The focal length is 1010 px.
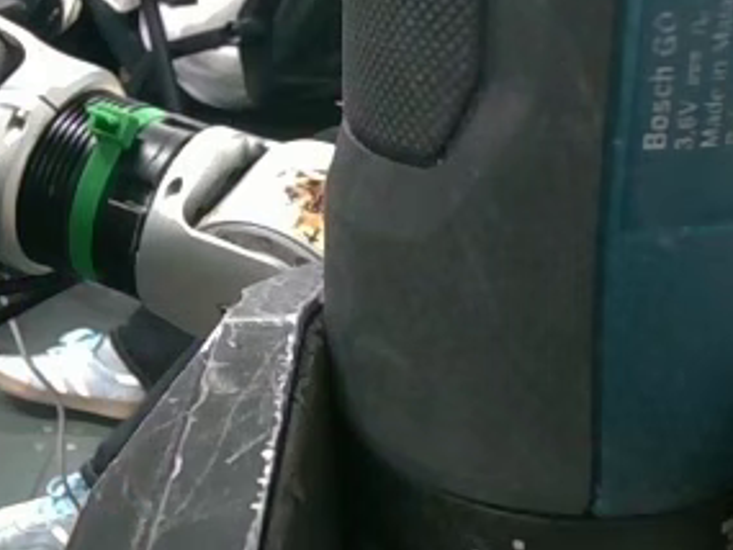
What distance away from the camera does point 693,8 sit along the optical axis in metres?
0.058

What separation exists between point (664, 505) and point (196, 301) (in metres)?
0.214

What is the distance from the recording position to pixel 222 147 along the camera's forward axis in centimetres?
27.7

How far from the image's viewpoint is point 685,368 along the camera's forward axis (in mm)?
69

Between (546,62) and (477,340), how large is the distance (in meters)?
0.020

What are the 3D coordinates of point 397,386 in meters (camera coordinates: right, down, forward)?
(0.002, 0.008, 0.074)

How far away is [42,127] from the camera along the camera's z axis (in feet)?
0.942

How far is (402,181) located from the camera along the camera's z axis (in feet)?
0.223

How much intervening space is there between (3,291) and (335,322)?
262mm

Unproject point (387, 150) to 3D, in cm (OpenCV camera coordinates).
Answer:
(0.2, -0.8, 6.8)

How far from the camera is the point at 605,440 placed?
70 mm

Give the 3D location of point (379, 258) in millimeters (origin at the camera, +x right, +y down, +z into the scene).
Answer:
(1, -1, 71)

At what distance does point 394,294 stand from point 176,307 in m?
0.217

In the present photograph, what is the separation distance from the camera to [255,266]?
26.1 centimetres

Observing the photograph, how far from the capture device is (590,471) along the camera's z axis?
0.232 ft

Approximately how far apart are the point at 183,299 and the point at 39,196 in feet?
0.164

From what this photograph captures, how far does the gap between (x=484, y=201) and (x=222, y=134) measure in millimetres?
225

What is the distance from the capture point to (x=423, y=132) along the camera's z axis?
66mm
